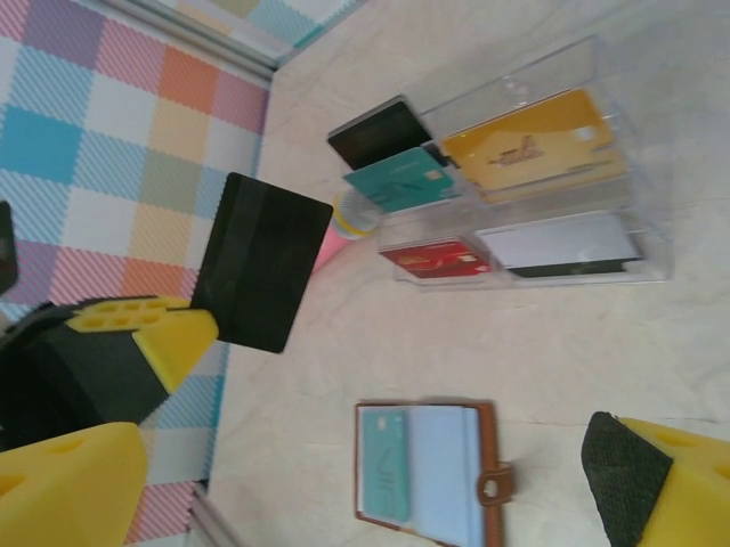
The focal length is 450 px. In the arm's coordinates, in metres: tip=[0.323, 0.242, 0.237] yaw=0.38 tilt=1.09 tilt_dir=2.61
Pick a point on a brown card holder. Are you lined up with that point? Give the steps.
Brown card holder: at (431, 476)
Spot straight below the gripper: (703, 425)
Gap right in the picture ≈ -0.183 m
Gap up in the picture ≈ -0.037 m
Picture right, in the arm's axes = (cos(yaw), sin(yaw)) = (cos(0.38), sin(0.38)) = (0.929, 0.371)
Picture up, in the arm's axes = (-sin(yaw), cos(yaw)) = (-0.371, 0.929)
Move = gap right × picture right + gap up × picture up = -0.183 × (0.929, 0.371) + (-0.037) × (-0.371, 0.929) = (-0.156, -0.102) m
New position = tip + move = (0.323, 0.242) + (-0.156, -0.102) = (0.167, 0.140) m
Length of the move = √((-0.156)² + (-0.102)²) = 0.186 m
Lined up (within 0.02 m)? 0.186 ≥ 0.02, so no
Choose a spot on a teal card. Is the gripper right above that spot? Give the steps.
Teal card: at (382, 467)
Spot straight below the gripper: (703, 425)
Gap right in the picture ≈ -0.240 m
Gap up in the picture ≈ -0.034 m
Picture right, in the arm's axes = (cos(yaw), sin(yaw)) = (cos(0.38), sin(0.38)) = (0.929, 0.371)
Picture up, in the arm's axes = (-sin(yaw), cos(yaw)) = (-0.371, 0.929)
Move = gap right × picture right + gap up × picture up = -0.240 × (0.929, 0.371) + (-0.034) × (-0.371, 0.929) = (-0.210, -0.121) m
New position = tip + move = (0.323, 0.242) + (-0.210, -0.121) = (0.113, 0.121) m
Length of the move = √((-0.210)² + (-0.121)²) = 0.242 m
Lined up (within 0.02 m)? 0.242 ≥ 0.02, so no
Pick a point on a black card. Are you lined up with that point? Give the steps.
Black card: at (259, 262)
Spot straight below the gripper: (703, 425)
Gap right in the picture ≈ -0.119 m
Gap up in the picture ≈ 0.081 m
Picture right, in the arm's axes = (cos(yaw), sin(yaw)) = (cos(0.38), sin(0.38)) = (0.929, 0.371)
Picture up, in the arm's axes = (-sin(yaw), cos(yaw)) = (-0.371, 0.929)
Move = gap right × picture right + gap up × picture up = -0.119 × (0.929, 0.371) + 0.081 × (-0.371, 0.929) = (-0.141, 0.031) m
New position = tip + move = (0.323, 0.242) + (-0.141, 0.031) = (0.182, 0.273) m
Length of the move = √((-0.141)² + 0.031²) = 0.144 m
Lined up (within 0.02 m)? 0.144 ≥ 0.02, so no
